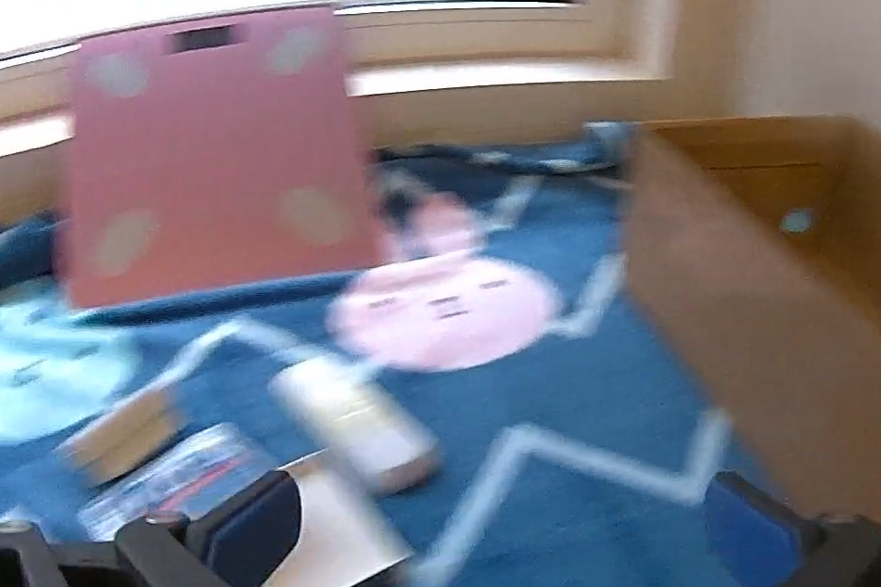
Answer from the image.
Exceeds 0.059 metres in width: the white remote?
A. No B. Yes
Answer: A.
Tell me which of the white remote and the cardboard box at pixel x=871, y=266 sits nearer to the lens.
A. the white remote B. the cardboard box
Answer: A.
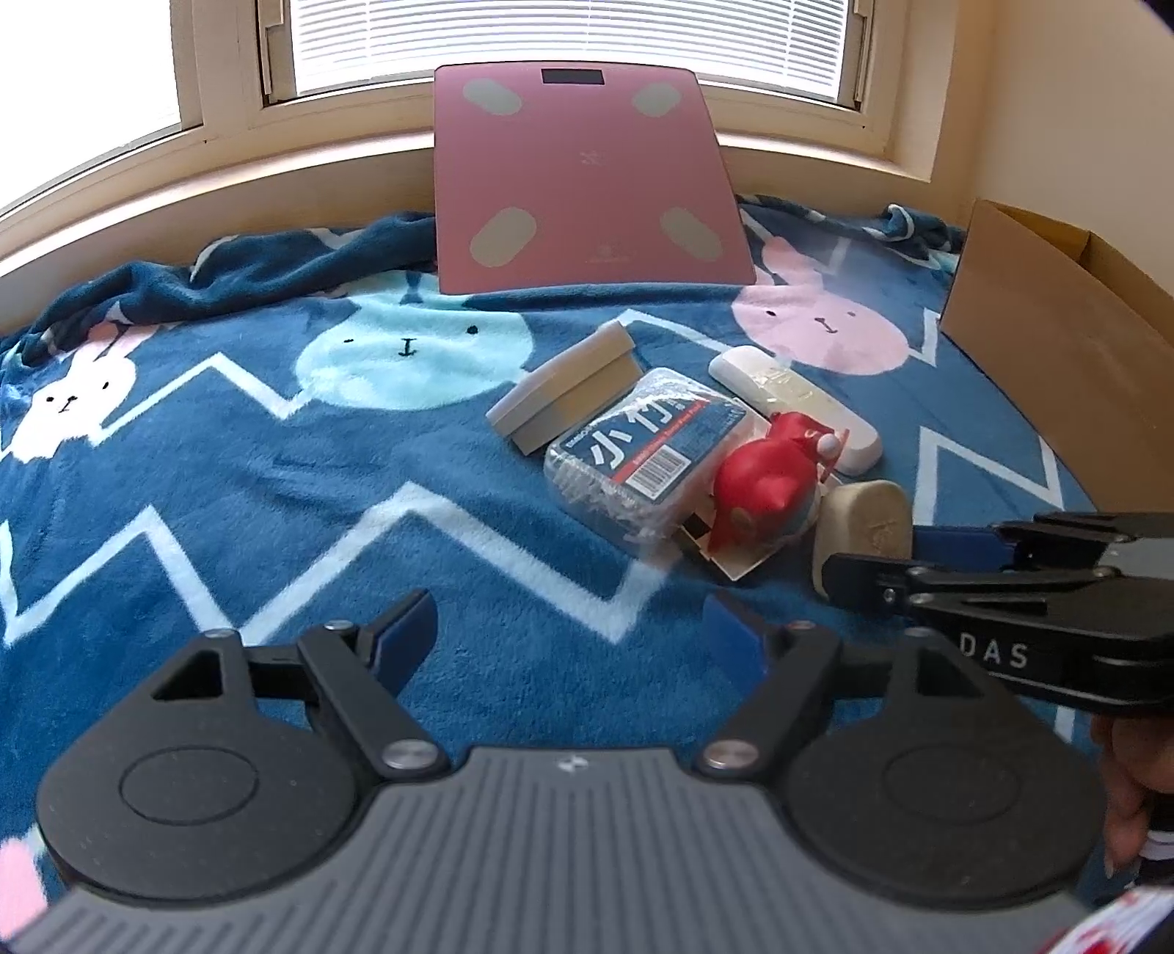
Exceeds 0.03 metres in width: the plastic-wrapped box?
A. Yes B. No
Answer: A.
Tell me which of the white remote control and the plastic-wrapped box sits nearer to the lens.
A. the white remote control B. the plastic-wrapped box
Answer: B.
